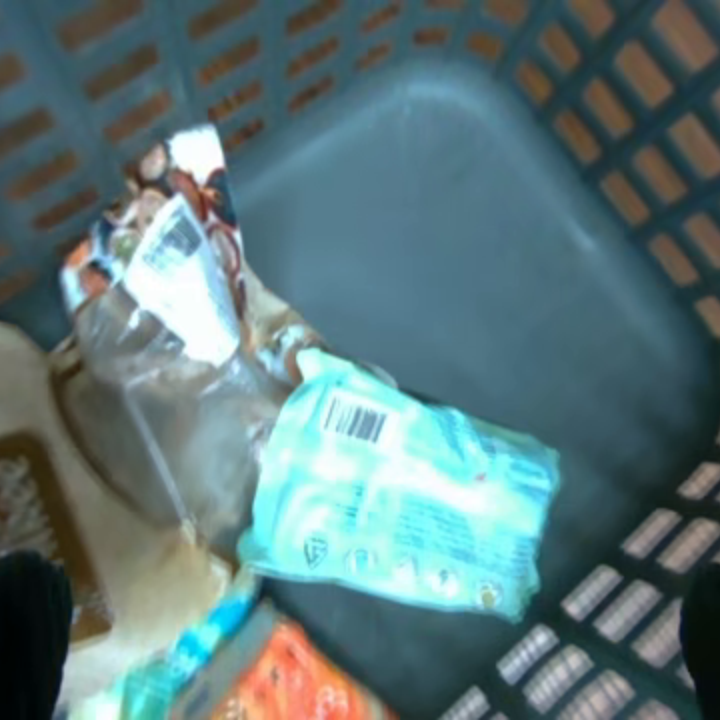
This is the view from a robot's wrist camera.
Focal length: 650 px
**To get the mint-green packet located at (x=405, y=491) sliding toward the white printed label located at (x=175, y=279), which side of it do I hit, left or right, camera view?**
right

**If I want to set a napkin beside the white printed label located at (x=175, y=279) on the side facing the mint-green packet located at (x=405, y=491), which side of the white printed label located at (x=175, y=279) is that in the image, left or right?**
right

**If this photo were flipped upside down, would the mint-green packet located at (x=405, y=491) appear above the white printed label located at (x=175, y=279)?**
yes

